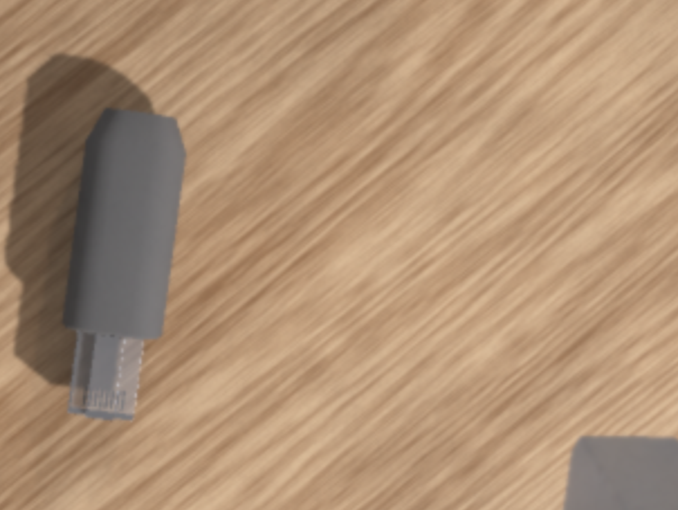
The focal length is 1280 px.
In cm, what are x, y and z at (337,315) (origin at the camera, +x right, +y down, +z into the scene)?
(0.0, 1.1, 24.1)

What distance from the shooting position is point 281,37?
237 millimetres

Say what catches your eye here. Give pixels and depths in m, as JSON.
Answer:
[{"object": "plug", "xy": [122, 255], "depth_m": 0.221}]

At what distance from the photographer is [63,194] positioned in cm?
23.3

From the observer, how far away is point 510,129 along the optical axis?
0.796ft

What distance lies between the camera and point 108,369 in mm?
223

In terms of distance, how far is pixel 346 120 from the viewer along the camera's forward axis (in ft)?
0.78

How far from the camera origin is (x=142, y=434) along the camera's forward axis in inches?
9.35

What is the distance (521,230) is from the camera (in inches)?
9.60

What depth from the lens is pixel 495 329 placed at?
0.24m

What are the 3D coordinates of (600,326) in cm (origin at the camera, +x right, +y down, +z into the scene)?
(5.0, 1.4, 24.7)
